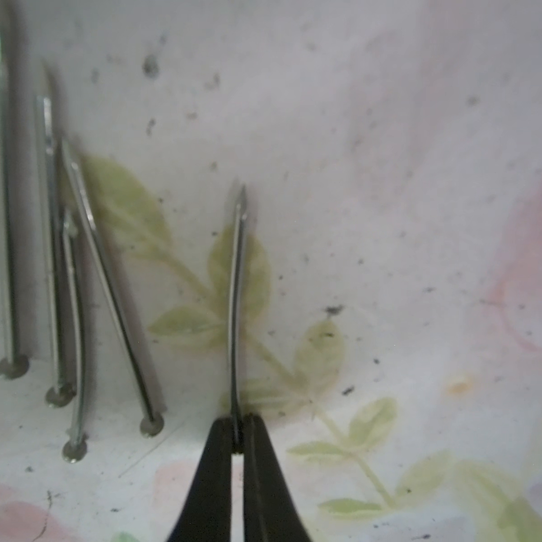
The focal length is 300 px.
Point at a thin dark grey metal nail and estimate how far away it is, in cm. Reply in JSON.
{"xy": [59, 394], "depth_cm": 8.3}
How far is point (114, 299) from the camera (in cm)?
7.2
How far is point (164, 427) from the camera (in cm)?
9.5
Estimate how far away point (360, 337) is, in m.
0.079
